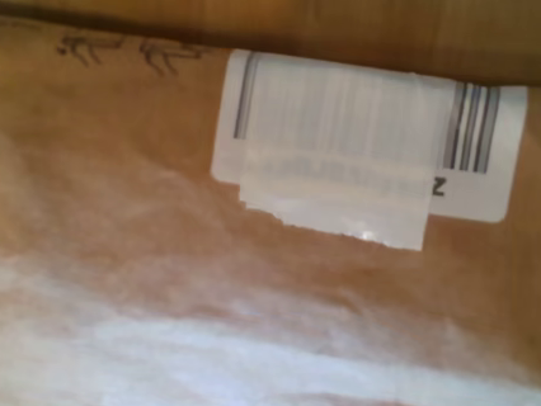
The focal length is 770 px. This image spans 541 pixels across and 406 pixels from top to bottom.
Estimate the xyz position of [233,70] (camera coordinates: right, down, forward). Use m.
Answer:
(-0.009, -0.033, 0.193)

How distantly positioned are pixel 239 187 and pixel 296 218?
0.054 feet

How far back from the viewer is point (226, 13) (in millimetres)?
283

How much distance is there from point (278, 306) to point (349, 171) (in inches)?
1.63

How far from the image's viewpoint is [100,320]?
224 mm

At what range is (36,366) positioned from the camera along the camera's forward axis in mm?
248

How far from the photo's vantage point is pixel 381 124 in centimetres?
18.8

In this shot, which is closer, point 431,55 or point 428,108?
point 428,108

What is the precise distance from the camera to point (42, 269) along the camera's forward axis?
0.220 meters

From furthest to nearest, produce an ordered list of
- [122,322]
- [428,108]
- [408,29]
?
[408,29] > [122,322] > [428,108]

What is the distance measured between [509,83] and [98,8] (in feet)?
0.504

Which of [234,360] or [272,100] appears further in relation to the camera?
[234,360]

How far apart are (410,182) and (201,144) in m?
0.053

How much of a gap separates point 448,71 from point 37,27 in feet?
0.448

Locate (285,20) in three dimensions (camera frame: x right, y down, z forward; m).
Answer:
(0.005, -0.065, 0.278)

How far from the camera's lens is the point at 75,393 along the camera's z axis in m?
0.255

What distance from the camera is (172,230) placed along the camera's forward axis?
202 mm

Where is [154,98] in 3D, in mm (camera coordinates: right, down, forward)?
(-30, -27, 197)

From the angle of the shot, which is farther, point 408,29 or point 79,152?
point 408,29

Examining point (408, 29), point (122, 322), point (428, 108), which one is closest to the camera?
point (428, 108)

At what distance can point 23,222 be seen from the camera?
0.214 meters

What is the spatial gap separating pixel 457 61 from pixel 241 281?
0.384 feet

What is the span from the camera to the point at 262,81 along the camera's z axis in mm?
192
